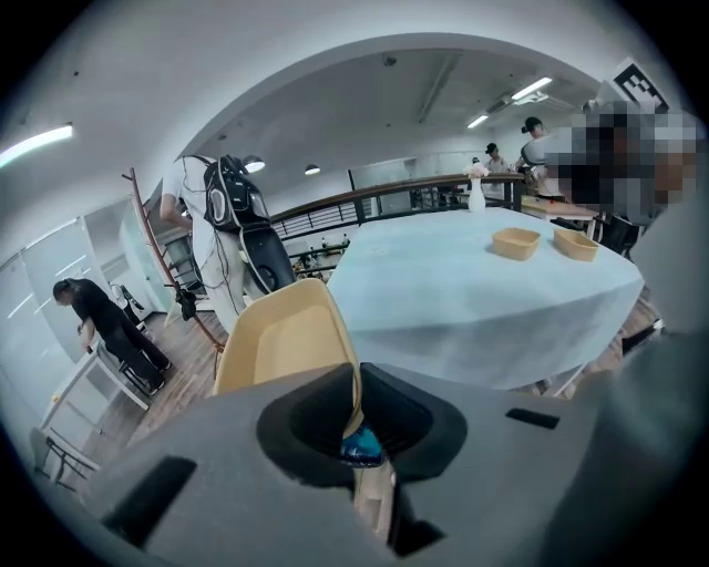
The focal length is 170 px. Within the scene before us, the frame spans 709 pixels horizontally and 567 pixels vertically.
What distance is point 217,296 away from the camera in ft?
2.449

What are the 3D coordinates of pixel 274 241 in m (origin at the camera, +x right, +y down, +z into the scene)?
(-0.451, -0.231, 0.888)

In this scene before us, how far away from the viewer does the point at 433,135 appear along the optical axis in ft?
13.649

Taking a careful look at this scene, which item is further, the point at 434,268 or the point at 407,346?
the point at 434,268

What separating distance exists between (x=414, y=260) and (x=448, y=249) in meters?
0.123

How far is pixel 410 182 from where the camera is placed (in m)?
1.033

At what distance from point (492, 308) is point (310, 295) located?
0.920 feet

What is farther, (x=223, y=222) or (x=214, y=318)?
(x=214, y=318)

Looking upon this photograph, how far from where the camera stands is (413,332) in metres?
0.234

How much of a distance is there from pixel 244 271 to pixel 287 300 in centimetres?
81.9

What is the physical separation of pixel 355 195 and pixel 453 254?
3.086ft

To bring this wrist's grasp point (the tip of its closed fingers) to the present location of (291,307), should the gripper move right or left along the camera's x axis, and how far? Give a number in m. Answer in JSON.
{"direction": "left", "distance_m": 0.083}

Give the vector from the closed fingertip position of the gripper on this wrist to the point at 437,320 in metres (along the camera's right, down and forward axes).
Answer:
(0.122, 0.006, 0.132)

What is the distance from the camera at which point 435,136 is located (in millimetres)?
4180

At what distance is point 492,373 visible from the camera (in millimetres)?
145

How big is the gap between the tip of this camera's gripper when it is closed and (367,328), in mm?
158

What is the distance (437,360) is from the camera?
185 mm

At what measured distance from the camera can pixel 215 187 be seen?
585 mm

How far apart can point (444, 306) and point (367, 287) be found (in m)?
0.171

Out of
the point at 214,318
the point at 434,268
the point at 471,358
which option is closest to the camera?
the point at 471,358

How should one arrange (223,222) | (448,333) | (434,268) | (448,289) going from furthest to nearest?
(223,222), (434,268), (448,289), (448,333)

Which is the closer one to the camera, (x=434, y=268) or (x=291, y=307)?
(x=291, y=307)

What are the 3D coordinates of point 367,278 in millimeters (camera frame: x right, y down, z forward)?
(34, -10, 413)

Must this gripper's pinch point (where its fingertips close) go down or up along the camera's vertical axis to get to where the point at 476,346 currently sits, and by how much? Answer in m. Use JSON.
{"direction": "down", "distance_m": 0.030}

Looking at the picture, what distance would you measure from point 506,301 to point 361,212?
1167 mm

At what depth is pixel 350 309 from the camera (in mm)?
318

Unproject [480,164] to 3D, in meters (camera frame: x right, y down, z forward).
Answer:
(0.686, -0.641, 0.664)
